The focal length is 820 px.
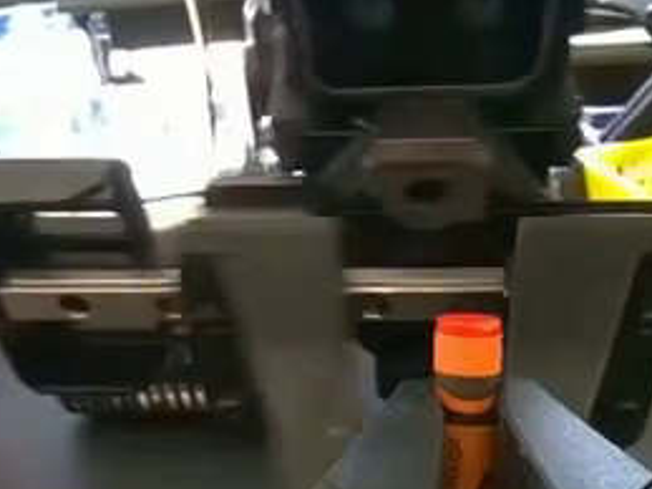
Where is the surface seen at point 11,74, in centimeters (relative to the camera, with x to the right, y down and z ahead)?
(-100.7, -54.3, 265.8)

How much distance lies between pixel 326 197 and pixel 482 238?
2.9 centimetres

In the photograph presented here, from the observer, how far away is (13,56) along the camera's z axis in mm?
2760

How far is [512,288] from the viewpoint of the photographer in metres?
0.138

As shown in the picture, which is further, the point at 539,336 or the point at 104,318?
the point at 104,318

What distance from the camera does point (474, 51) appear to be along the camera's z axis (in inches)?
5.46

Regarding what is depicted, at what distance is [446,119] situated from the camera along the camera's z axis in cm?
14.3

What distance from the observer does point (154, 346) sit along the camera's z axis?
0.545 ft

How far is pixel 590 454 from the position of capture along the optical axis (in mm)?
77

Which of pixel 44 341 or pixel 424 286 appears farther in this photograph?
pixel 44 341

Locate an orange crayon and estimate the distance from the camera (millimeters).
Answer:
(466,475), 89 millimeters

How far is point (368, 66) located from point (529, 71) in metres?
0.028

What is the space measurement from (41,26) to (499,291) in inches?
126.03

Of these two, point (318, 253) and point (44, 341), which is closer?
point (318, 253)

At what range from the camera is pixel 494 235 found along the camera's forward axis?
14.5 cm

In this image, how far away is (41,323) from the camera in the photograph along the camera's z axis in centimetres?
16.6

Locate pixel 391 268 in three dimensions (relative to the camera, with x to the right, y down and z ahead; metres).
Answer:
(0.012, 0.005, 0.151)

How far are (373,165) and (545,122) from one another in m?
0.032
